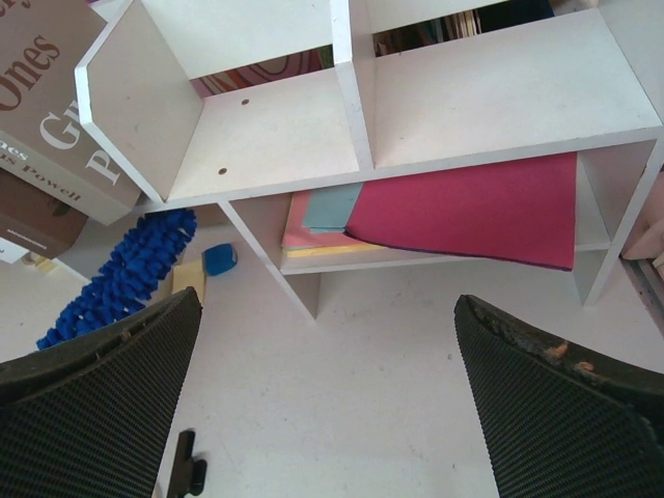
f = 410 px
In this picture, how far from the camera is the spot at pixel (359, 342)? 500 mm
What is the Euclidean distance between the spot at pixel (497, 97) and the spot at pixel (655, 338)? 302 mm
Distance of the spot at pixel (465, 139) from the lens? 293 mm
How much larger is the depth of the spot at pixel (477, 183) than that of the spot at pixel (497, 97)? 100 mm
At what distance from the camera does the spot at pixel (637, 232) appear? 438 mm
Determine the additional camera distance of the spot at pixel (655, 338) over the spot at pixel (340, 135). 73 mm
